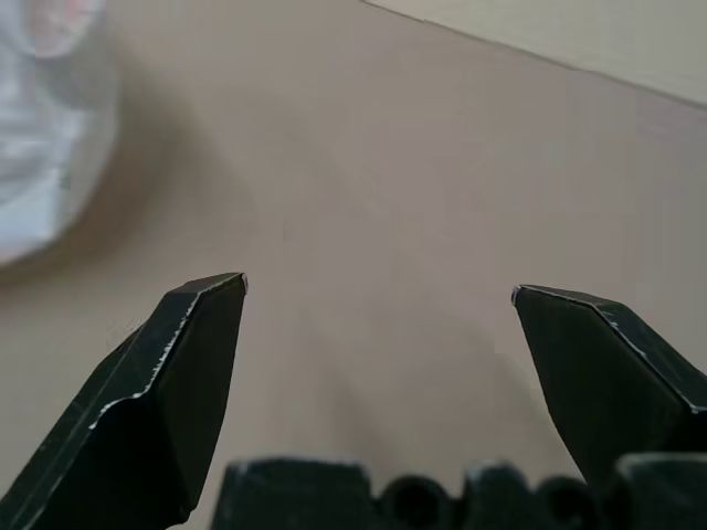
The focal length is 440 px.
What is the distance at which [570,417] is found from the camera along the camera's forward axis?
79mm

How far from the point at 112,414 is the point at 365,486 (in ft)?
0.110

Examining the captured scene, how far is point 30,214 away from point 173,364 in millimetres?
212

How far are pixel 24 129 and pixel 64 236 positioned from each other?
0.231ft

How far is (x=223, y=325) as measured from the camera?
3.27 inches

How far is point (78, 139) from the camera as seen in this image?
9.28 inches

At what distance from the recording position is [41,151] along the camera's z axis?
0.233 metres

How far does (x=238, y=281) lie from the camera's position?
0.310 feet

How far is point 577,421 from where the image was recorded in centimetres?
7.7

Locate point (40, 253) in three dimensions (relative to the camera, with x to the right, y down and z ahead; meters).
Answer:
(-0.155, -0.006, 0.217)

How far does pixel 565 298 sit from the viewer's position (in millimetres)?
81

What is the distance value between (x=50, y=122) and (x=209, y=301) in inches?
9.23

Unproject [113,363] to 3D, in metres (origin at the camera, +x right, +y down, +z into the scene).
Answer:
(-0.033, 0.014, 0.060)

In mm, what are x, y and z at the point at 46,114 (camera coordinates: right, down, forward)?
(-169, -84, 242)

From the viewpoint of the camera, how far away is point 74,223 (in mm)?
226

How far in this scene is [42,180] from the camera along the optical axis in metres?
0.225
